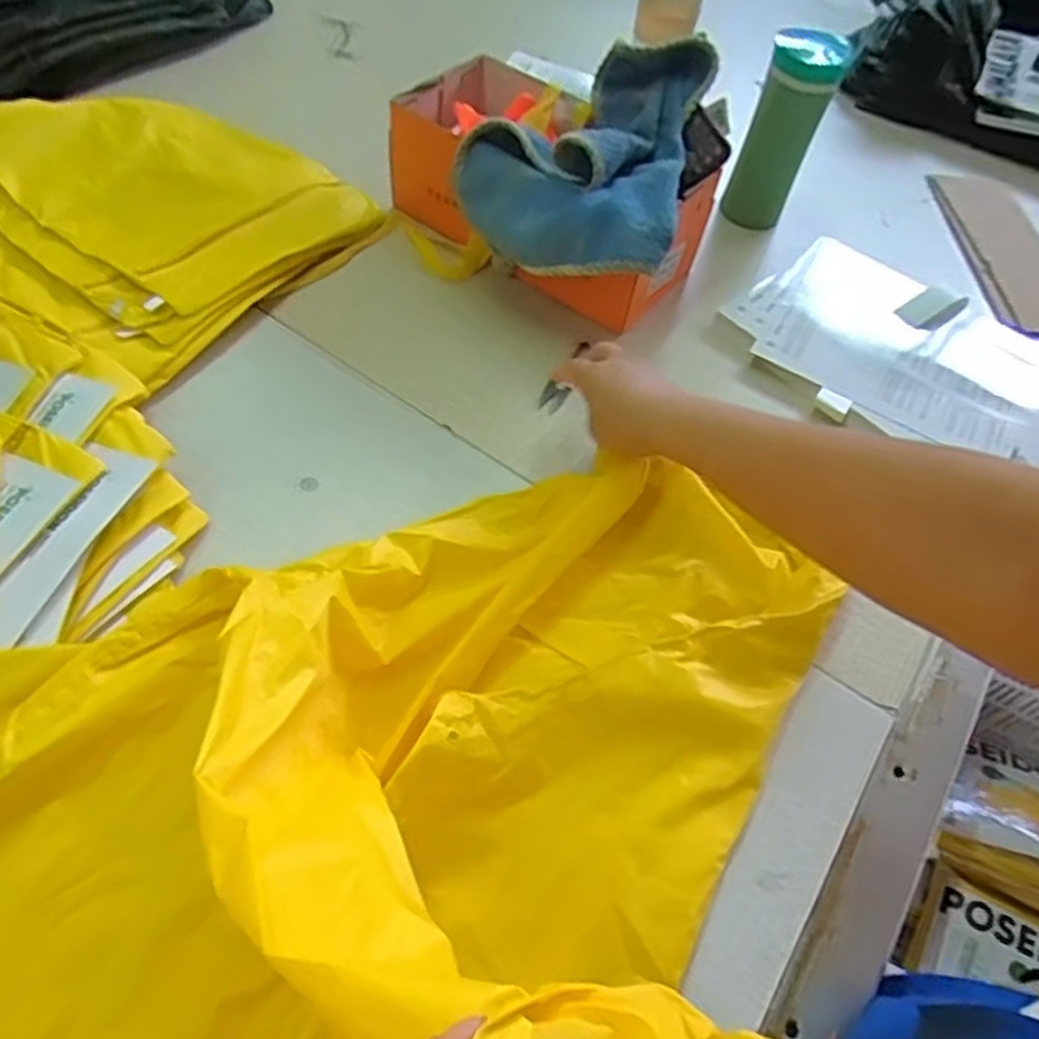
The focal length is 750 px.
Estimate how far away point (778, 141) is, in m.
0.787
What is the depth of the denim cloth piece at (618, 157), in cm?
68.1
